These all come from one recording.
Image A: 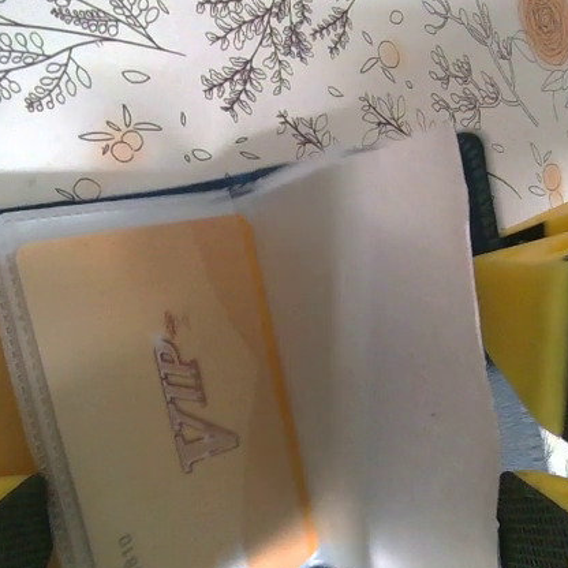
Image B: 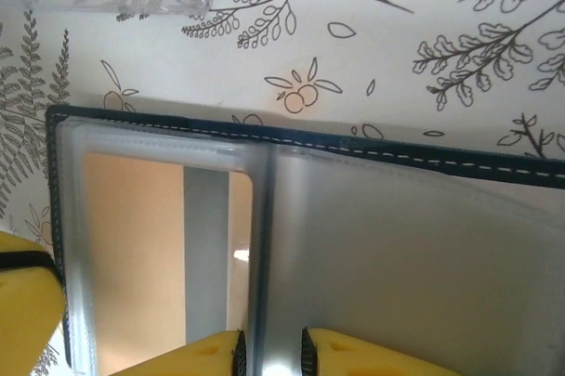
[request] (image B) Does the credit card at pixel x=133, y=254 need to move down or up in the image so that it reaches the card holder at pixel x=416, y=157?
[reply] Up
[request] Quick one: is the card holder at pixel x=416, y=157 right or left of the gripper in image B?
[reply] Right
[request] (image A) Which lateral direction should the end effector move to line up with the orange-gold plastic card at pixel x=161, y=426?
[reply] Left
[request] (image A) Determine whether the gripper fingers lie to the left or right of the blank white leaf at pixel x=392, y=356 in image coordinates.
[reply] Left
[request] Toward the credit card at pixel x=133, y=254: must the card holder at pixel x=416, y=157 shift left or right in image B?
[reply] Left
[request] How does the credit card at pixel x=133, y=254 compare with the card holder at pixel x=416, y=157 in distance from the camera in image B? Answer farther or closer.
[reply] Farther
